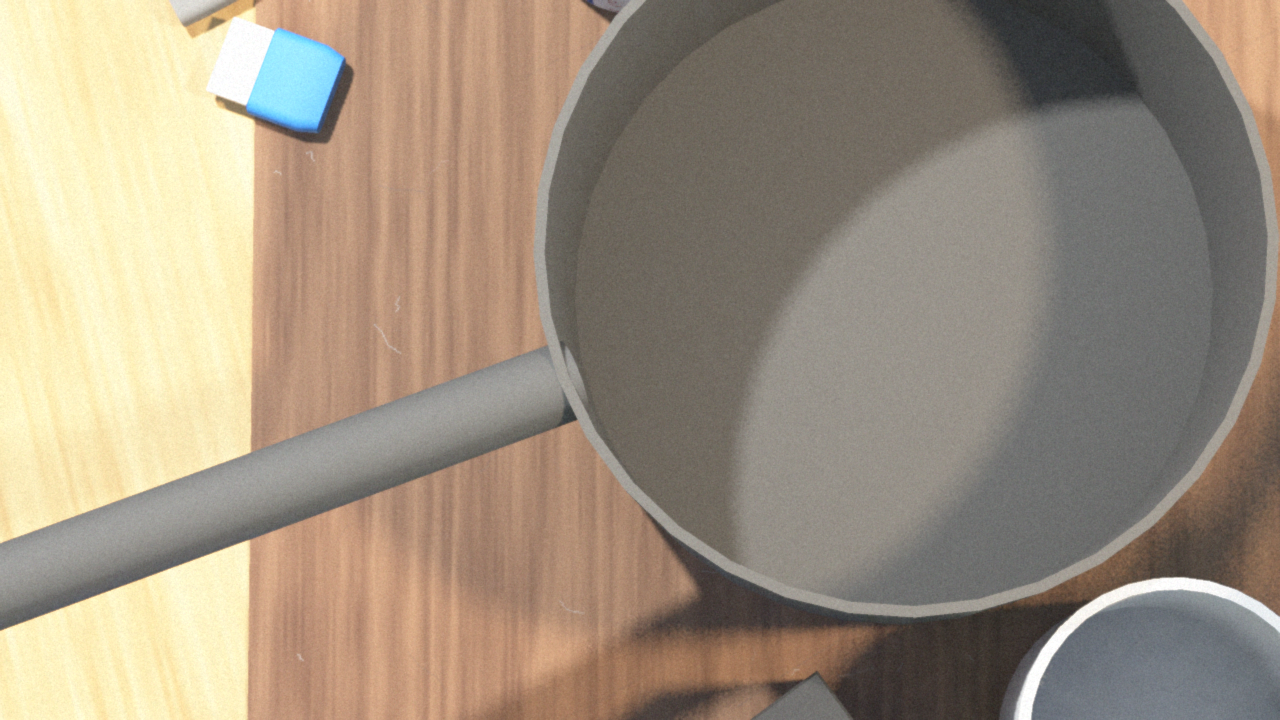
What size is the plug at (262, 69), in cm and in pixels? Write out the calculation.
Physical size ≈ 3.6 cm
Endpoints: (220, 54), (333, 95)
Apparent size = √((333 - 220)² + (95 - 54)²) = 120 px
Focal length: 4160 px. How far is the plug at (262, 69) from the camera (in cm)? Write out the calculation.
Distance from the camera = focal length · physical size / apparent size = 4160 · 3.6 / 120 = 124.8 cm
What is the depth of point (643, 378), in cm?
122.8
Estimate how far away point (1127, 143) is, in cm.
123.1
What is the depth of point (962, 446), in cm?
122.3
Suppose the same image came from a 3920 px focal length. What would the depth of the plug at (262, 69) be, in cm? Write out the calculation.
Distance from the camera = focal length · physical size / apparent size = 3920 · 3.6 / 120 = 117.6 cm
